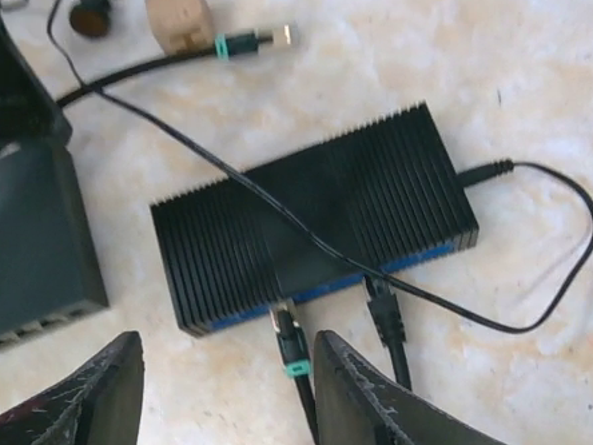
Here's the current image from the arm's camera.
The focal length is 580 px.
For this image, determine the depth of pixel (x=564, y=88). (Unit: inches) Answer in JSON. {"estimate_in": 11.5}
For this image, determine the depth of pixel (x=66, y=231). (Unit: inches) Answer in JSON. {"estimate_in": 11.3}
For this image, determine the depth of pixel (x=369, y=0). (Unit: inches) Answer in JSON. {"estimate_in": 12.9}
For this image, determine the depth of pixel (x=574, y=440). (Unit: inches) Answer in JSON. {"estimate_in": 9.6}
For this image, determine the depth of pixel (x=237, y=79). (Unit: inches) Answer in JSON. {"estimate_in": 12.9}
